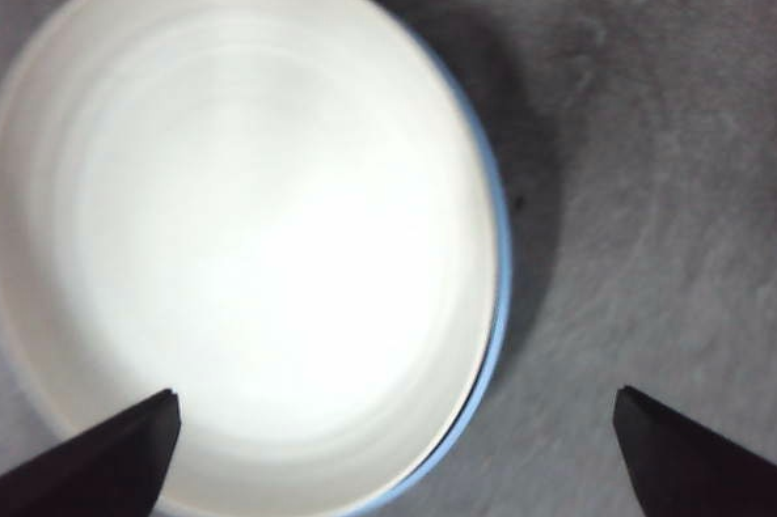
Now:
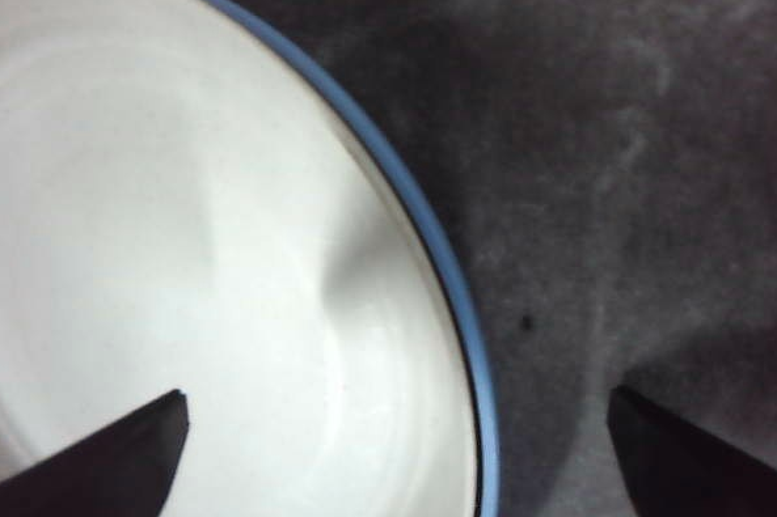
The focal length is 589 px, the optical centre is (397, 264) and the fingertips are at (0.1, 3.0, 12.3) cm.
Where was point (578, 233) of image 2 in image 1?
[552, 136]
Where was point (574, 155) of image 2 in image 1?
[549, 87]
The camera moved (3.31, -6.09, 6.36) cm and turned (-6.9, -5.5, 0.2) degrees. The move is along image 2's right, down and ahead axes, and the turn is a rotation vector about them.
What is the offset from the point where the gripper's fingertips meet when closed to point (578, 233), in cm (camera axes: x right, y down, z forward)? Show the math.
In image 1: (552, 136)
Lens distortion: small
Corrected for the turn = (552, 136) rotated by (6.9, 5.5, -0.2) degrees = (620, 53)
Disparity in y = 53 − 233 = -180 px
Pixels from centre = 53 − 264 = -211 px
Depth = (focal length × move down − pixels from centre × move ahead) ÷ disparity = (589 × (-6.09) − (-211) × 6.36) ÷ (-180) = (-3587.01 − (-1341.96)) ÷ (-180) = -2245.05 ÷ (-180) = 12.5 cm
Right of the camera = (x − centre x) × depth ÷ focal length = (578 − 397) × 12.5 ÷ 589 = 3.8 cm
Down from the camera = (y − centre y) × depth ÷ focal length = (233 − 264) × 12.5 ÷ 589 = -0.7 cm
Offset = (right, down, depth) − fingertips = (3.8, -0.7, 12.5) − (0.1, 3.0, 12.3) = (3.7, -3.7, 0.2) cm
If I closed now, would that point be between the fingertips? no
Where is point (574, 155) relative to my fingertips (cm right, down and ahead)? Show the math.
In image 1: (549, 87)
Lens distortion: small
Corrected for the turn = (549, 87) rotated by (6.9, 5.5, -0.2) degrees = (619, -1)
Disparity in y = -1 − 155 = -156 px
Pixels from centre = -1 − 264 = -265 px
Depth = (focal length × move down − pixels from centre × move ahead) ÷ disparity = (589 × (-6.09) − (-265) × 6.36) ÷ (-156) = (-3587.01 − (-1685.4)) ÷ (-156) = -1901.61 ÷ (-156) = 12.2 cm
Right of the camera = (x − centre x) × depth ÷ focal length = (574 − 397) × 12.2 ÷ 589 = 3.7 cm
Down from the camera = (y − centre y) × depth ÷ focal length = (155 − 264) × 12.2 ÷ 589 = -2.3 cm
Offset = (right, down, depth) − fingertips = (3.7, -2.3, 12.2) − (0.1, 3.0, 12.3) = (3.6, -5.3, -0.1) cm
If I closed now, would that point be between the fingertips? no
